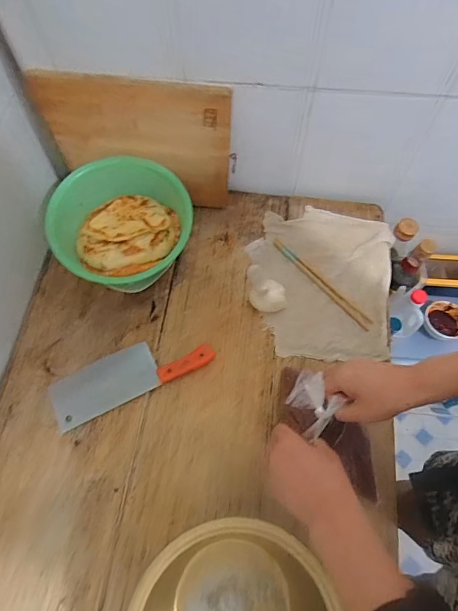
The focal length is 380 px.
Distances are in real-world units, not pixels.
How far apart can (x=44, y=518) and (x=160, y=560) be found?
0.226 metres

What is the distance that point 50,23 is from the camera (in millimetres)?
559

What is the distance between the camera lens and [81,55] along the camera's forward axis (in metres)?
0.595

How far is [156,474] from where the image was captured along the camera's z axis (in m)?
0.557

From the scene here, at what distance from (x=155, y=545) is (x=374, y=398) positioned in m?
0.360

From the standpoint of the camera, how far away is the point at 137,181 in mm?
679

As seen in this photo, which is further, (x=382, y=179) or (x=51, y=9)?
(x=382, y=179)

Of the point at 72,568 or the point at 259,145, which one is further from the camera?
the point at 259,145

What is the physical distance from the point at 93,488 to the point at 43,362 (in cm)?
22.3

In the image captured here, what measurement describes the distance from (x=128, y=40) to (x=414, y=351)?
2.731ft

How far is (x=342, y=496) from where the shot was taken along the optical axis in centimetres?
36.3

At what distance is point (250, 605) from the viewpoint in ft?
1.590

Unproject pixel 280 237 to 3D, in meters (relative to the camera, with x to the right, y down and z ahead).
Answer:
(0.099, -0.129, 0.736)

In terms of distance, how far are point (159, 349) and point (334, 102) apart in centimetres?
49.0

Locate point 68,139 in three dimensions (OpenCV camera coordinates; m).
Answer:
(-0.279, -0.287, 0.682)

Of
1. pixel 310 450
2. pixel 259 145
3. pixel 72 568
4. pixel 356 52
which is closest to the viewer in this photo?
pixel 310 450

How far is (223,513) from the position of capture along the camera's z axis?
53.0cm

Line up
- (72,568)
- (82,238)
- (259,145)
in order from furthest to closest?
(259,145), (82,238), (72,568)

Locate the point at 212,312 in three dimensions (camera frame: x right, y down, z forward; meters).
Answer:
(-0.028, 0.014, 0.671)

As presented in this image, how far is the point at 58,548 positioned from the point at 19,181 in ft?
1.787

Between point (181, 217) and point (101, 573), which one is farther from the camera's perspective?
point (181, 217)

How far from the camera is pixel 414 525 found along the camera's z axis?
0.693 meters

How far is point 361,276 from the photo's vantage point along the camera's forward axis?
0.714 m
